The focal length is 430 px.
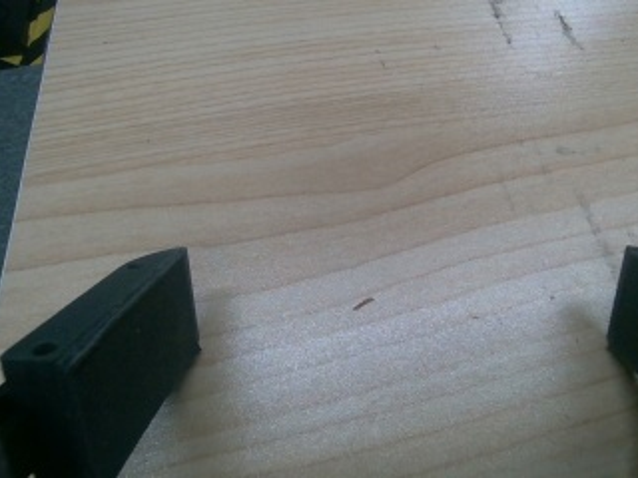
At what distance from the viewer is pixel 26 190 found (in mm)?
125

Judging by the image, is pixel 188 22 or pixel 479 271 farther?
pixel 188 22

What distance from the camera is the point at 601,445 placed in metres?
0.083

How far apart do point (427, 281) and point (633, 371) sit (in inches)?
1.91

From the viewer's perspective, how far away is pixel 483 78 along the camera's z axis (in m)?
0.129

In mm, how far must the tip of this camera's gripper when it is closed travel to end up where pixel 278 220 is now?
33

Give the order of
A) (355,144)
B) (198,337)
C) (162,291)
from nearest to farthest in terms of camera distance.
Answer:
(162,291) → (198,337) → (355,144)

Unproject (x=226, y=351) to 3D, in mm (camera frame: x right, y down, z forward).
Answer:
(-21, 25, 100)

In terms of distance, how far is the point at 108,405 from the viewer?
0.209 ft

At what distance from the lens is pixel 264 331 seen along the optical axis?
101 mm

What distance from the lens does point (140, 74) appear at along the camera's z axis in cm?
14.2

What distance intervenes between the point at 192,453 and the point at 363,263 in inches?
2.17

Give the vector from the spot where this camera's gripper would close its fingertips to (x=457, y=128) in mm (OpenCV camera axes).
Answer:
(20, -39, 10)

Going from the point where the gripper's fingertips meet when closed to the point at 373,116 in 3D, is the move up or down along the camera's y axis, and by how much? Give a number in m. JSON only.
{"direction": "up", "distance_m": 0.043}

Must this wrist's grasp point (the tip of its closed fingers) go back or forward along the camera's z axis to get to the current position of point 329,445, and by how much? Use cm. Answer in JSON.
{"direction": "back", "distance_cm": 2.3}

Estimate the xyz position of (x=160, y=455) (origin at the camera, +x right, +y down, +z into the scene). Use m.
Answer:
(-0.032, 0.044, 0.091)

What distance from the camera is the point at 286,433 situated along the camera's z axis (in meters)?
0.091

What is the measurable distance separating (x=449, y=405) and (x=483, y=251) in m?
0.038

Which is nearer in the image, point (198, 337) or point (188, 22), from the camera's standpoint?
point (198, 337)

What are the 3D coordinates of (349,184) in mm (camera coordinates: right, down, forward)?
(9, -15, 117)

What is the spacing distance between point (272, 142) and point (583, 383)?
99mm

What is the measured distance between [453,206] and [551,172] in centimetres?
3.0

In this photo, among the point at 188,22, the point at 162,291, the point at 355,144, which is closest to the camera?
the point at 162,291

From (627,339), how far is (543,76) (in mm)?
87

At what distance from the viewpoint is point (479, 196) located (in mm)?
111

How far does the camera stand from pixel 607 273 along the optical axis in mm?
99
